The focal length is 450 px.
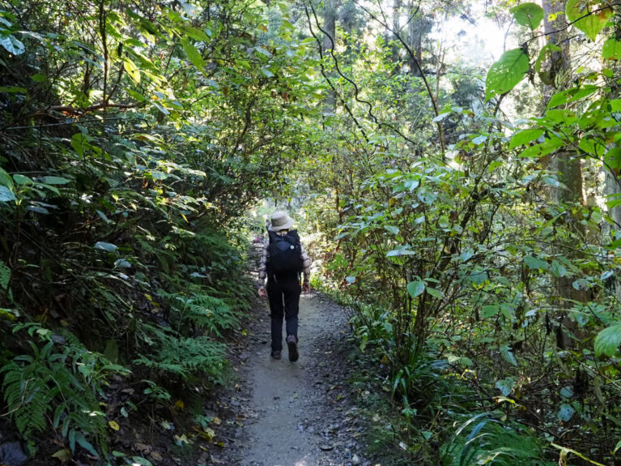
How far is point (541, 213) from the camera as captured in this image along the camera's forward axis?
450cm

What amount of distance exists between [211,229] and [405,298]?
4.04 meters

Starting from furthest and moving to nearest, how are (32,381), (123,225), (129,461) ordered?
(123,225) → (129,461) → (32,381)

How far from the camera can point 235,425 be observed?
5.27 meters

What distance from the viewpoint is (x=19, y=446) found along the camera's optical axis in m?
2.86

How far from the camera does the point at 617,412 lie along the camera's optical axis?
12.3 feet

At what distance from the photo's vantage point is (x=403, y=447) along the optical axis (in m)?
4.43

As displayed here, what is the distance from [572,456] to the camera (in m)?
3.90

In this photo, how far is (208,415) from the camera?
5157mm

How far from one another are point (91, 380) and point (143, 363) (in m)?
1.16

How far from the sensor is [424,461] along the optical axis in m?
4.12

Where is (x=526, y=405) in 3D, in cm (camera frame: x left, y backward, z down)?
(-209, -450, 167)

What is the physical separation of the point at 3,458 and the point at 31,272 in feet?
4.95

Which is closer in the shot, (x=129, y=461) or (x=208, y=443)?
(x=129, y=461)

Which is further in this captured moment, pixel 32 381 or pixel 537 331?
pixel 537 331

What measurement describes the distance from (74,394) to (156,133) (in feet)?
13.7

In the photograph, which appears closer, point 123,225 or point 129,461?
point 129,461

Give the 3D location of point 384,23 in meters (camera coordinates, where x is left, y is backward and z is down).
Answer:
(-0.91, -5.46, -2.56)

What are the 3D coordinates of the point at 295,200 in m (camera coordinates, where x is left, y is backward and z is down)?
(0.52, -15.80, -1.15)

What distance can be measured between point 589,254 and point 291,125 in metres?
6.10

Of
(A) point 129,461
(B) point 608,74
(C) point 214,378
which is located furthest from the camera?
(C) point 214,378

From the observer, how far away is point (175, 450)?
4.15m

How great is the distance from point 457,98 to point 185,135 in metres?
15.0
